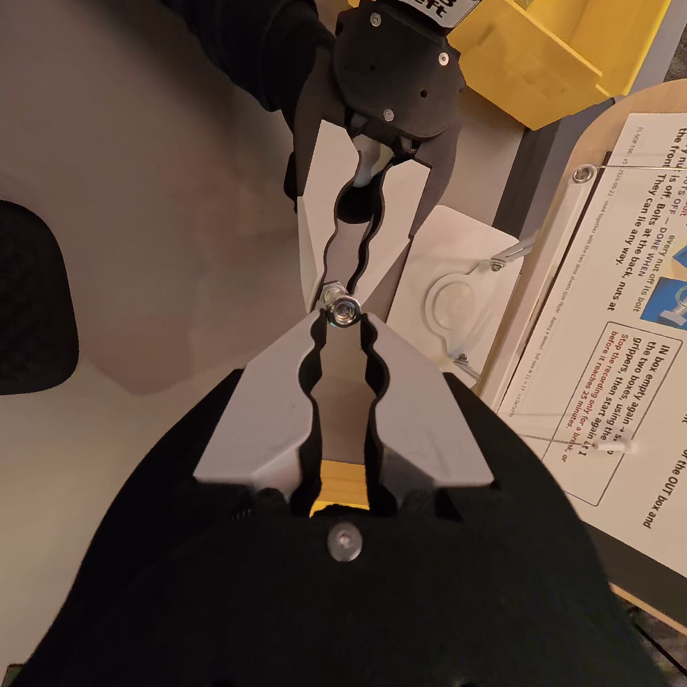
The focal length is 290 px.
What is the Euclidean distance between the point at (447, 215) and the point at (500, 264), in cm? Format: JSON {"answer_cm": 9.2}
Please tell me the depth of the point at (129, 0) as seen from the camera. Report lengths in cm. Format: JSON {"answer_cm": 26.3}
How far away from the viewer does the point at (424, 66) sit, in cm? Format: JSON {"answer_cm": 15.4}
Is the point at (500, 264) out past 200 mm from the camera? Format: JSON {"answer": true}
